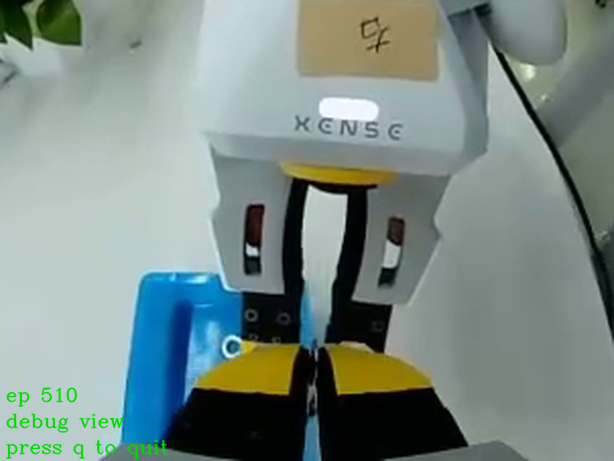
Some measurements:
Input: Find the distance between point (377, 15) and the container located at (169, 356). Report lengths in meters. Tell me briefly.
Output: Roughly 0.309 meters.
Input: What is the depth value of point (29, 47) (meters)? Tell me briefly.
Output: The depth is 0.396 meters.
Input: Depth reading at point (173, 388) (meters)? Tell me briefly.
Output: Looks like 0.307 meters.
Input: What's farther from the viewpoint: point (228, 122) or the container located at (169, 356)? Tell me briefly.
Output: That would be the container located at (169, 356).
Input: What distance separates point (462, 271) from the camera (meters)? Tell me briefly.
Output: Close to 0.335 meters.
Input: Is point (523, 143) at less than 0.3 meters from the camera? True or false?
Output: False
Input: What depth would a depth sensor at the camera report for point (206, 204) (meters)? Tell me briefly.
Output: Roughly 0.390 meters.
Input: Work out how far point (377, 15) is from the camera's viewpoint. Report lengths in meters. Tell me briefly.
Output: I'd estimate 0.068 meters.
